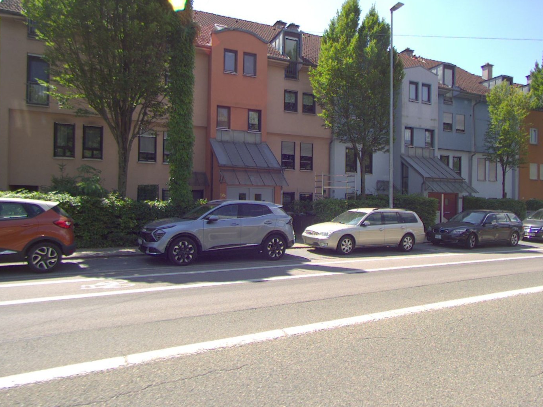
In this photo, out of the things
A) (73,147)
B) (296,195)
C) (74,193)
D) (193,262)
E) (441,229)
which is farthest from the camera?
(296,195)

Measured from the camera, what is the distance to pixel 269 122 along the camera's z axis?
20.8m

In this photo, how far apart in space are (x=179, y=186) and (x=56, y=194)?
3788mm

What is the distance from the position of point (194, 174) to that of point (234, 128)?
116 inches

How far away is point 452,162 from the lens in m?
27.5

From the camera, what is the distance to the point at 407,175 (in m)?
22.5

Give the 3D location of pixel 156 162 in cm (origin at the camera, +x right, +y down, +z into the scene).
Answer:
(-555, -190, 1877)

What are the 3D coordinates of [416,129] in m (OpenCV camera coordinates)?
(9.01, -4.40, 23.90)

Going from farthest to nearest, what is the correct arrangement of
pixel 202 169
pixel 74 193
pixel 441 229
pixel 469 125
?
pixel 469 125, pixel 202 169, pixel 441 229, pixel 74 193

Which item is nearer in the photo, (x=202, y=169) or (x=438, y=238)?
(x=438, y=238)

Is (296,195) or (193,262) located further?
(296,195)

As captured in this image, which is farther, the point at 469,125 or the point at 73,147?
the point at 469,125

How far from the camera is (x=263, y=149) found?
19.1 meters

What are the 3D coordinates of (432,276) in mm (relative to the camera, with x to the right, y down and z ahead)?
(3210, 1396, 7746)

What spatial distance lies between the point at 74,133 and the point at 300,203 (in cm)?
1088

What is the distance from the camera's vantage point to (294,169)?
2166cm

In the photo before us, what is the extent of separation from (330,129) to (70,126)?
11775mm

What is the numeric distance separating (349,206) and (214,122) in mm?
8421

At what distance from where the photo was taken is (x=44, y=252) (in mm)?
8548

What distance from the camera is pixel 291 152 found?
21788mm

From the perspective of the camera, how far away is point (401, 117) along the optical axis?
23.4 meters

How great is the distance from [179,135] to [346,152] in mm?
16635

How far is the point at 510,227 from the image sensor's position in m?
16.9
